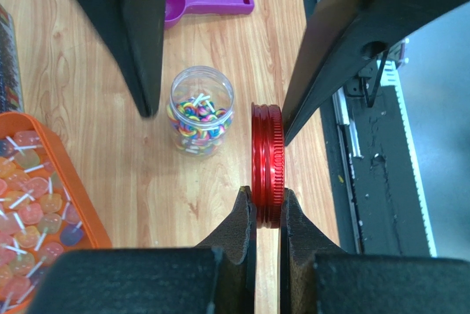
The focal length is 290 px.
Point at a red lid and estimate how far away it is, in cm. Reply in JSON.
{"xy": [268, 146], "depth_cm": 11.7}
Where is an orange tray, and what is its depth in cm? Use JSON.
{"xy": [7, 123], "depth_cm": 30.3}
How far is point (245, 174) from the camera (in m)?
0.404
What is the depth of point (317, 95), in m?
0.128
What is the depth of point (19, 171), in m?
0.322
